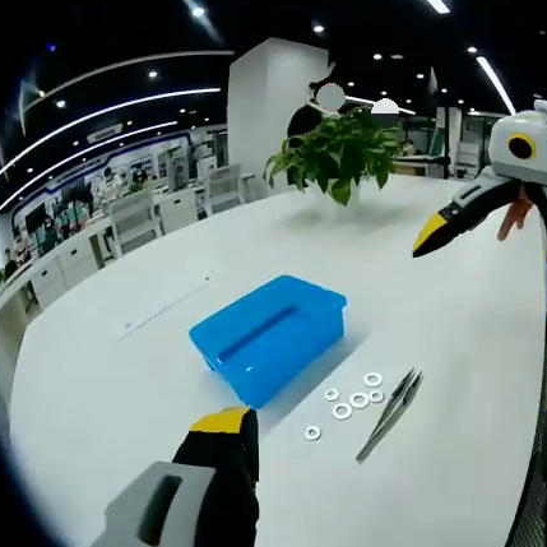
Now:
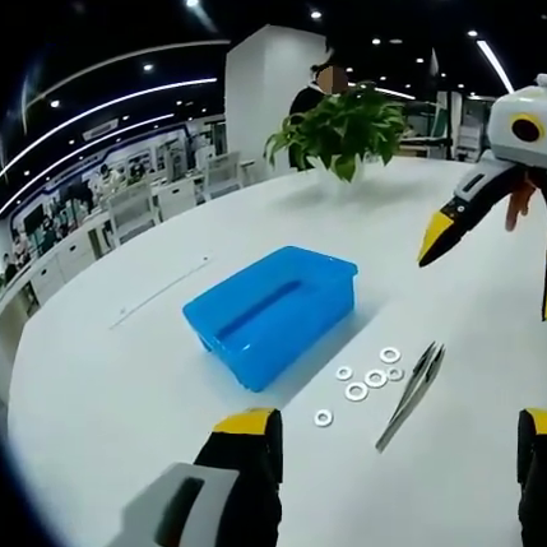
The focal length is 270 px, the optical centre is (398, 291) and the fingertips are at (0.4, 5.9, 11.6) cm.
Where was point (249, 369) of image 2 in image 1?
[249, 388]
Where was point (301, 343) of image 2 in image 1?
[295, 366]
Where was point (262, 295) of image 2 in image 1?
[260, 319]
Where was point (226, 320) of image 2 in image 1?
[228, 343]
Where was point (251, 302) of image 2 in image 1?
[251, 326]
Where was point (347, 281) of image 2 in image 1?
[337, 311]
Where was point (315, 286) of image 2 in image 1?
[309, 313]
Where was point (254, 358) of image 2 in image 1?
[254, 379]
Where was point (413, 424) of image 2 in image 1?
[393, 441]
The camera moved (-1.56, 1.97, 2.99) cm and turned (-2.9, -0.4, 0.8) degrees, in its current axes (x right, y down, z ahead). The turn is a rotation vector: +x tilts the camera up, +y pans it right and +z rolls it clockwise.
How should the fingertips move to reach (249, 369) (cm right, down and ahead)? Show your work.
Match in image 1: (249, 388)
Lens distortion: too large to triangulate
Depth: about 18.5 cm
Right of the camera: about -11.9 cm
Down from the camera: about 6.2 cm
Offset = (right, down, depth) - fingertips = (-11.9, 6.2, 18.5) - (0.4, 5.9, 11.6) = (-12.3, 0.3, 6.9) cm
Would closing now pinch that exact spot? no
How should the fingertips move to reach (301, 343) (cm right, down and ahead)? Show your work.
Match in image 1: (295, 366)
Lens distortion: too large to triangulate
Depth: about 24.1 cm
Right of the camera: about -9.2 cm
Down from the camera: about 5.0 cm
Offset = (right, down, depth) - fingertips = (-9.2, 5.0, 24.1) - (0.4, 5.9, 11.6) = (-9.6, -0.9, 12.5) cm
Would closing now pinch that exact spot? no
